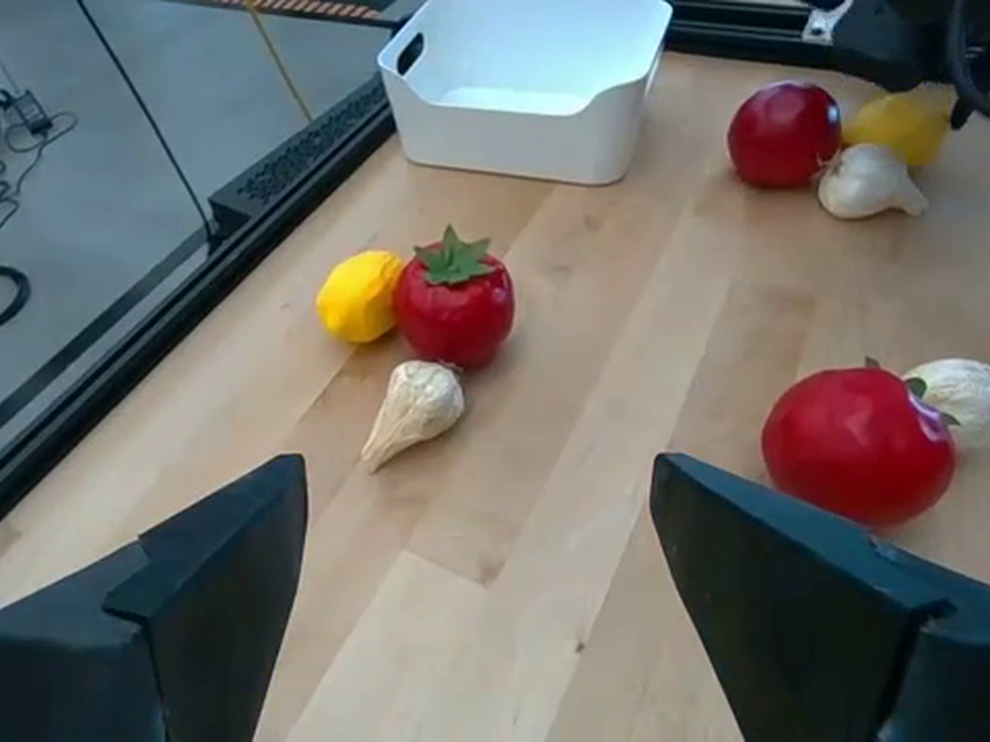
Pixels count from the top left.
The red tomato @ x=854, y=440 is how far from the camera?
26.6 cm.
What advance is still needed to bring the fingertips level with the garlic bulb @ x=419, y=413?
21.6 cm.
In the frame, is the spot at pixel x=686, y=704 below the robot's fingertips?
Yes.
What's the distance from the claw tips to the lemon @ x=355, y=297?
28.8 cm.
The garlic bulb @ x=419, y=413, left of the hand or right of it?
Left.
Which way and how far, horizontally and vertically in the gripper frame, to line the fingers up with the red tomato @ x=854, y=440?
16.5 cm to the right, 5.9 cm down.
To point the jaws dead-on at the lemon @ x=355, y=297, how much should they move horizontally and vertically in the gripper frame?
4.7 cm to the left, 3.3 cm down.
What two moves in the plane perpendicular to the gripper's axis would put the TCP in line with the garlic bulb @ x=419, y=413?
1.0 cm to the left, 7.7 cm down.
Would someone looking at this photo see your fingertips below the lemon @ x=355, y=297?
Yes.
